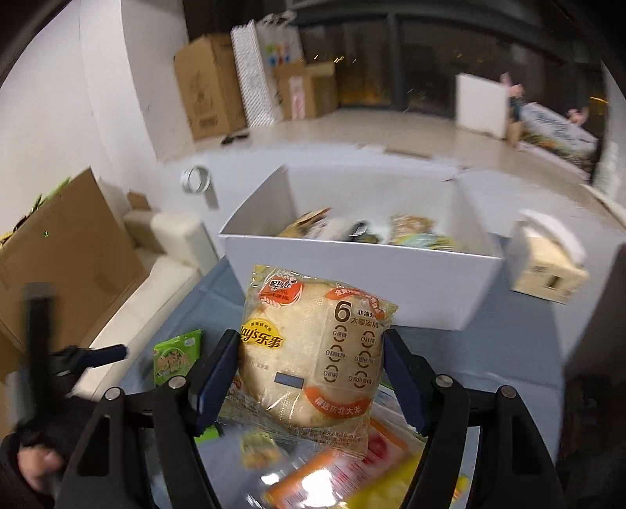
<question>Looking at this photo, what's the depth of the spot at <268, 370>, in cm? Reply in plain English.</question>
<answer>From the lens, the spot at <268, 370> is about 10.2 cm away.</answer>
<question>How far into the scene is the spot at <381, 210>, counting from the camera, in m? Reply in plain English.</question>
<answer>The range from the camera to the spot at <381, 210> is 0.385 m.</answer>
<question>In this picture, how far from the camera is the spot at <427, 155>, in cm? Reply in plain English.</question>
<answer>The z-distance from the camera to the spot at <427, 155> is 34.7 cm.</answer>
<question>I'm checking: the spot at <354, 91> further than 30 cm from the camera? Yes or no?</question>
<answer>Yes</answer>
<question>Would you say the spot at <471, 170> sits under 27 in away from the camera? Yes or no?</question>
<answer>Yes</answer>
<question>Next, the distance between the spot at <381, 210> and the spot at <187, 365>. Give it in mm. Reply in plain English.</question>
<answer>The vector from the spot at <381, 210> to the spot at <187, 365> has a length of 372 mm.</answer>
